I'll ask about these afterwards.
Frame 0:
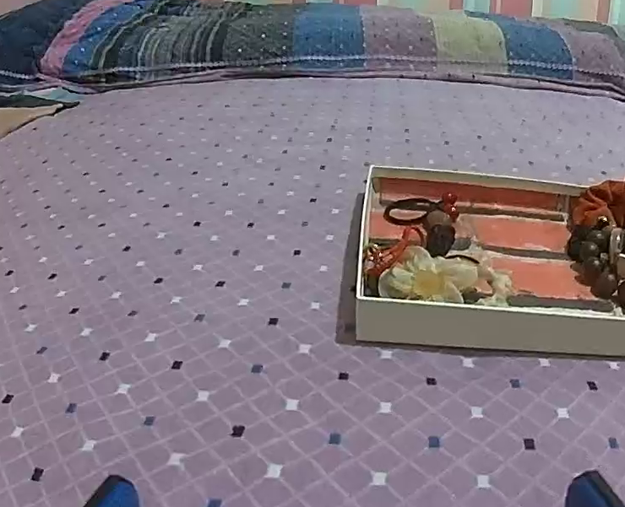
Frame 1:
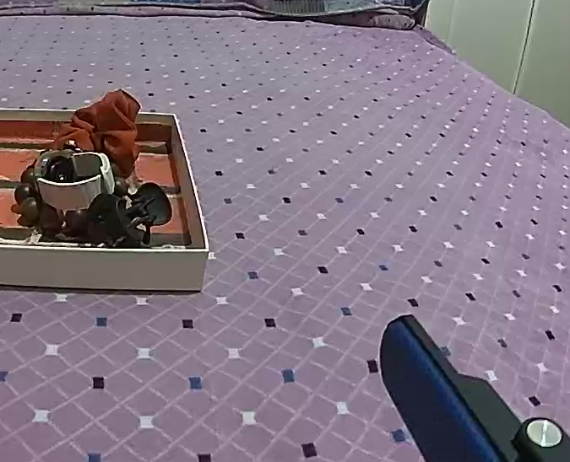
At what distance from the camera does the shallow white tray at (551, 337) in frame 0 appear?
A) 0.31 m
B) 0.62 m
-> A
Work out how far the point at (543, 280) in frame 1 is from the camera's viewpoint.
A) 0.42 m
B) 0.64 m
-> A
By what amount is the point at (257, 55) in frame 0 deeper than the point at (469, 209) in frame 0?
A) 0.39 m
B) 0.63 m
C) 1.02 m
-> B
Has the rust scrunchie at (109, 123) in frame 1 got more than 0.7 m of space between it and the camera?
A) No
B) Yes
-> A
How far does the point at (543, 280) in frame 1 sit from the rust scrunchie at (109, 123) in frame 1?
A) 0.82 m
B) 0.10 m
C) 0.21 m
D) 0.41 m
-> D
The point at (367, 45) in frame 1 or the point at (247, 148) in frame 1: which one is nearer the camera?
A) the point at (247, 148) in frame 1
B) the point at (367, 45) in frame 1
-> A
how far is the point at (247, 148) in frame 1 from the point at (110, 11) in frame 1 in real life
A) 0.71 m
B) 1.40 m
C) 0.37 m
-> A
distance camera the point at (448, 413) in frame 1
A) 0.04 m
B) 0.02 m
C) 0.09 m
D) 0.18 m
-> C
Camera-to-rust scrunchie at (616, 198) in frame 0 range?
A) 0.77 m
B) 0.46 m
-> B
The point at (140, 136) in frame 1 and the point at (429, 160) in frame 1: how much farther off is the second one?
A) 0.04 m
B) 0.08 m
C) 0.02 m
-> B
